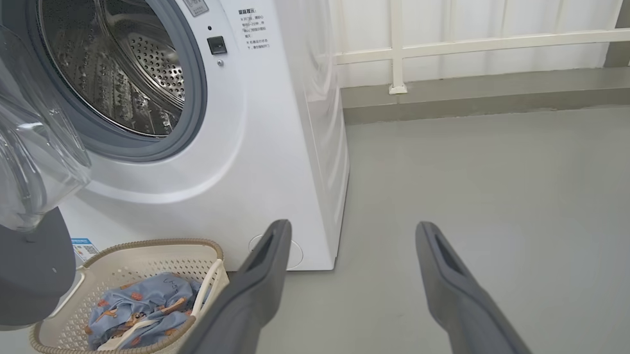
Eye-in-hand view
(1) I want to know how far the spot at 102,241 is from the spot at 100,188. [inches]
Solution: Around 5.7in.
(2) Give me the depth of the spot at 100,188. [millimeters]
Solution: That's 592mm.
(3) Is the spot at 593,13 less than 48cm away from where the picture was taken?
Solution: nope
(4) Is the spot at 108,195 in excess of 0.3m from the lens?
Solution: yep
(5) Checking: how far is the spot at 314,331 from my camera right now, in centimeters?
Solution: The camera is 52.8cm from the spot at 314,331.
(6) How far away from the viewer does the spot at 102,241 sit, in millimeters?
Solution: The spot at 102,241 sits about 670mm away.
